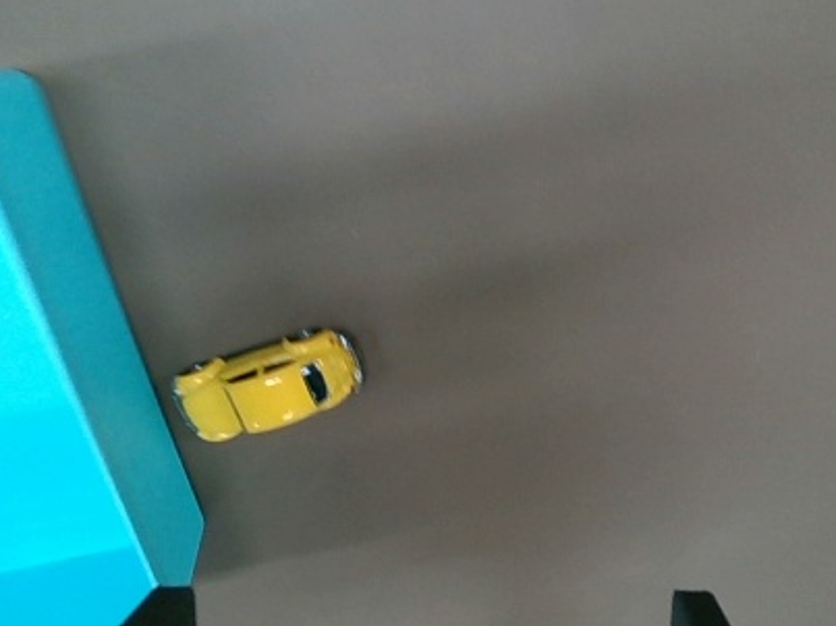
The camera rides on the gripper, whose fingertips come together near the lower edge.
The lateral move that lines the hand up with the yellow beetle car near (299, 376) is 9.9 centimetres left.
Only counting the approach direction, the yellow beetle car near (299, 376) is forward of the fingertip plane by 30.0 centimetres.
